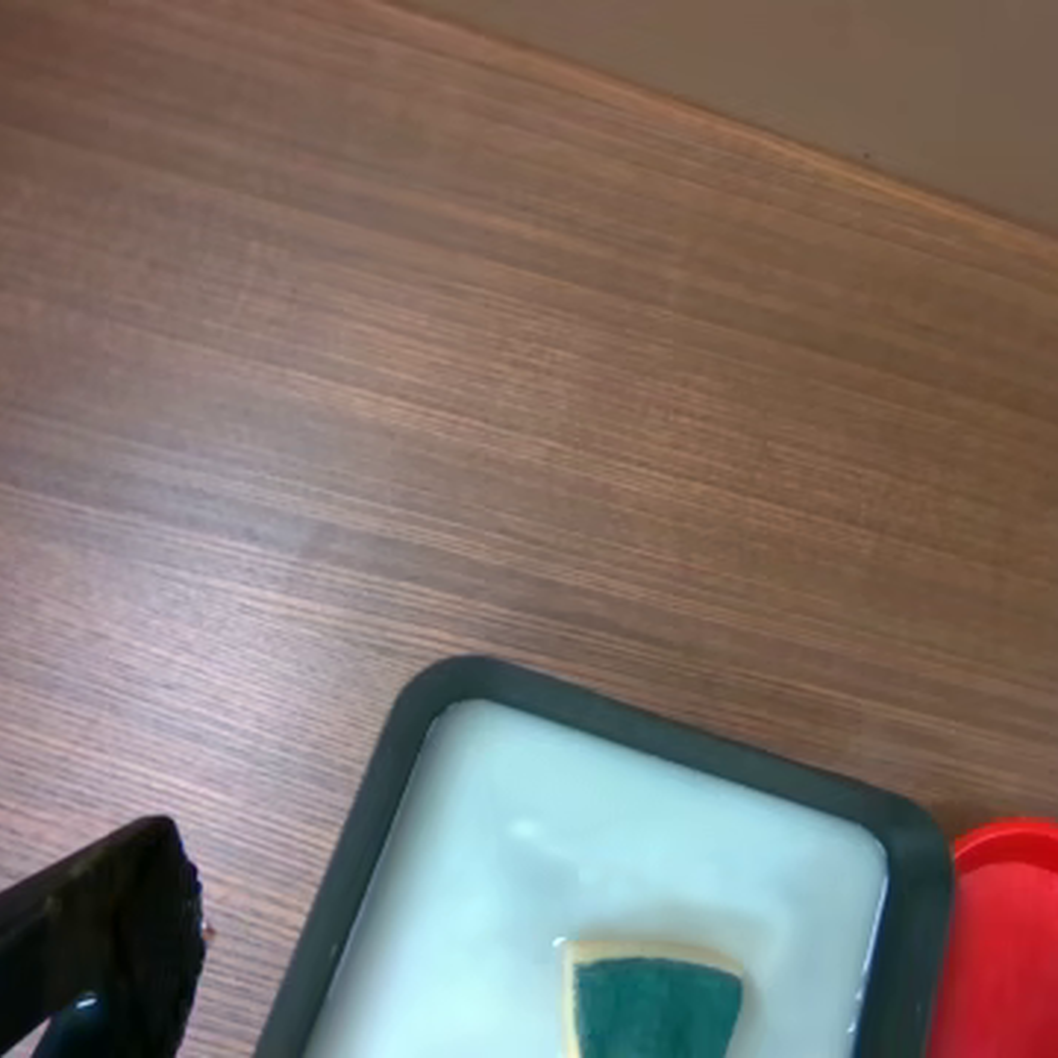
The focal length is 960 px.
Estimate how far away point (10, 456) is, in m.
0.350
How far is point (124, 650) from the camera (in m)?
0.333
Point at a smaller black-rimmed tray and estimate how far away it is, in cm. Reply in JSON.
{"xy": [468, 677], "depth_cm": 33.8}
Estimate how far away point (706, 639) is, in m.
0.362
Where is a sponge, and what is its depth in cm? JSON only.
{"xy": [656, 994], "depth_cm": 28.8}
